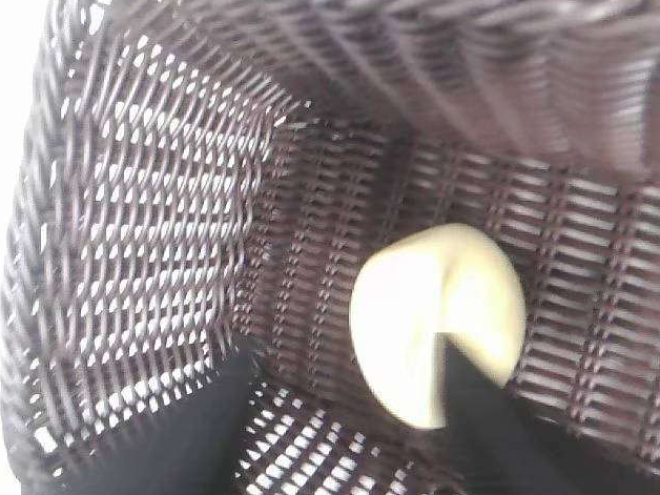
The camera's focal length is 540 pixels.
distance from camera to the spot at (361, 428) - 223 millimeters.
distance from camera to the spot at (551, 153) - 176 millimeters.
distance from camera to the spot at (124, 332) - 223 millimeters.
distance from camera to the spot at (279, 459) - 215 millimeters.
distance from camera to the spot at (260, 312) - 250 millimeters.
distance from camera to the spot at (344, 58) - 149 millimeters.
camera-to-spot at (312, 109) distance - 230 millimeters.
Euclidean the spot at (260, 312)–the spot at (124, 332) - 58 millimeters.
